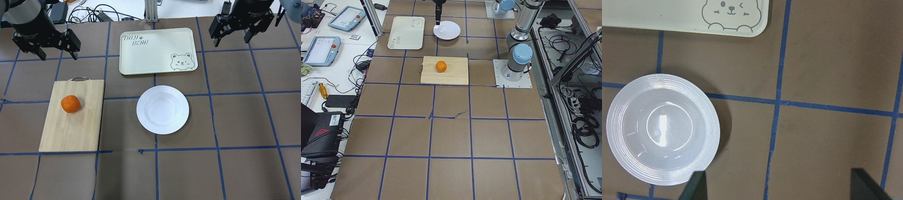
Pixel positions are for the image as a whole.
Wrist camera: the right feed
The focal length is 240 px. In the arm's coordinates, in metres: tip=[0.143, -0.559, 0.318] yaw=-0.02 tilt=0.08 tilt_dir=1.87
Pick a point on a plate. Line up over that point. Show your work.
Plate: at (663, 128)
Going straight down, the gripper lands at: (769, 112)
Offset right in the image ≈ -0.219 m
Offset up in the image ≈ -0.028 m
Image right, in the arm's axes = (cos(yaw), sin(yaw)) = (cos(-0.02), sin(-0.02)) = (1.000, -0.020)
Image up, in the arm's axes = (-sin(yaw), cos(yaw)) = (0.020, 1.000)
Move = offset right × image right + offset up × image up = -0.219 × (1.000, -0.020) + (-0.028) × (0.020, 1.000) = (-0.220, -0.024) m
Target = tip + move = (0.143, -0.559) + (-0.220, -0.024) = (-0.077, -0.583) m
Length of the move = √((-0.220)² + (-0.024)²) = 0.221 m
Lined up to begin with (within 0.02 m)? 0.221 ≥ 0.02, so no
